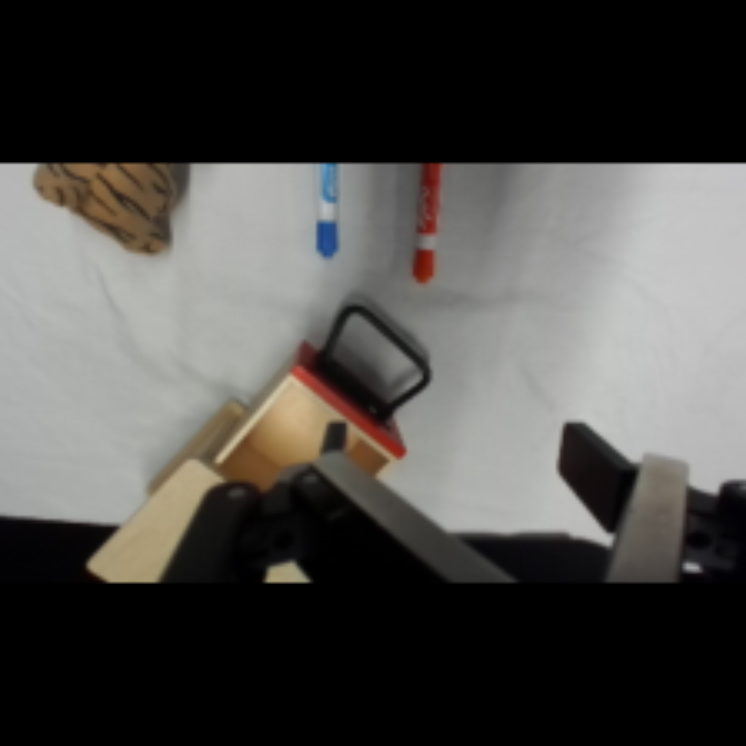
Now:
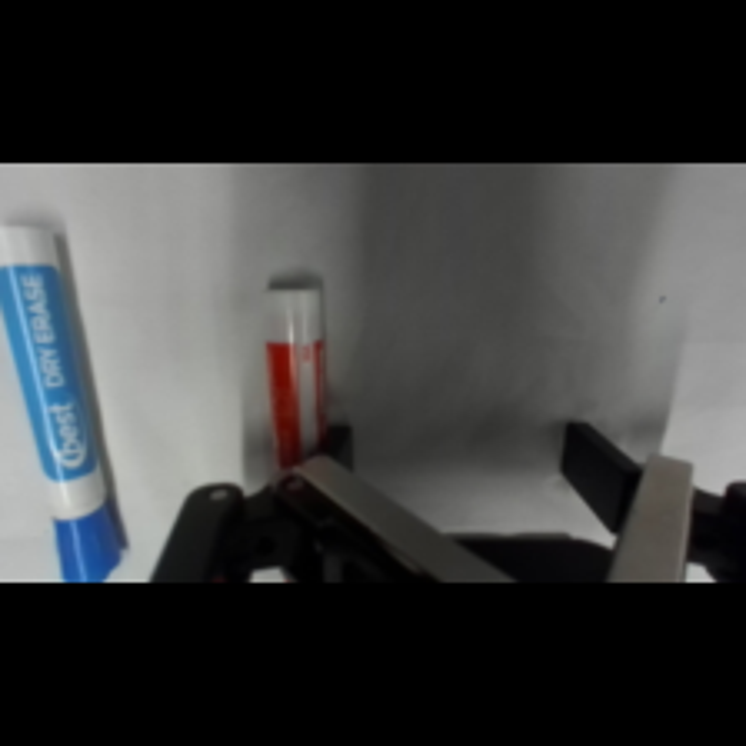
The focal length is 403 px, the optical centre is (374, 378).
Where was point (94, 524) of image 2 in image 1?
[332, 226]
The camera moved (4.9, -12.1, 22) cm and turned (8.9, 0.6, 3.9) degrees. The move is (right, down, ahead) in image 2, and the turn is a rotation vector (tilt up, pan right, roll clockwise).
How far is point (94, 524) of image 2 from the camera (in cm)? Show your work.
Match in image 1: (332, 226)
Lens distortion: small
Corrected for the turn = (332, 226) rotated by (-8.9, -0.6, -3.9) degrees = (322, 297)
Shift in x = 322 − 94 = 228 px
Pixels from centre = 322 − 374 = -52 px
Depth = (focal length × move right − pixels from centre × move ahead) ÷ shift = (403 × 4.9 − (-52) × 22) ÷ 228 = (1974.7 − (-1144)) ÷ 228 = 3118.7 ÷ 228 = 13.7 cm
